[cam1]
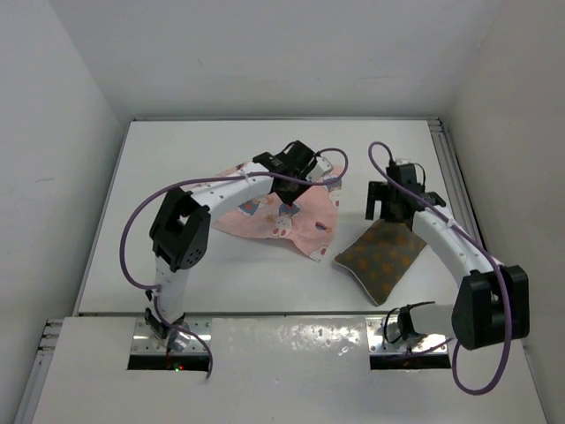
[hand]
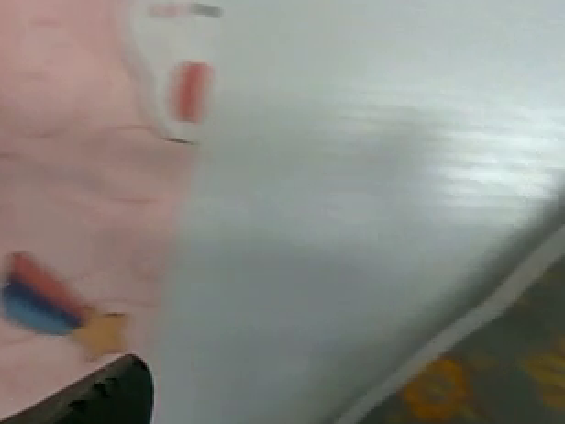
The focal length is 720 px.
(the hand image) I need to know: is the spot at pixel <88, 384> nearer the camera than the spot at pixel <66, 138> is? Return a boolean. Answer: true
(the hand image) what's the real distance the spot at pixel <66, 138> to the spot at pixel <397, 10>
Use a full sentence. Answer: Going straight from the spot at pixel <66, 138> to the spot at pixel <397, 10> covers 134 millimetres.
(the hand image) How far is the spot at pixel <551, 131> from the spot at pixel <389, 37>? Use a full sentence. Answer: The real-world distance between the spot at pixel <551, 131> and the spot at pixel <389, 37> is approximately 70 millimetres.
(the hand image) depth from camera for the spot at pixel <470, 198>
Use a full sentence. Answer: The spot at pixel <470, 198> lies at roughly 267 millimetres from the camera.
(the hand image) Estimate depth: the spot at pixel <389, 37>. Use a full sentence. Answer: The distance from the camera to the spot at pixel <389, 37> is 269 millimetres.
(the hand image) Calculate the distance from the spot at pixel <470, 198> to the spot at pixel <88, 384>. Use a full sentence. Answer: A straight line from the spot at pixel <470, 198> to the spot at pixel <88, 384> would be 179 millimetres long.
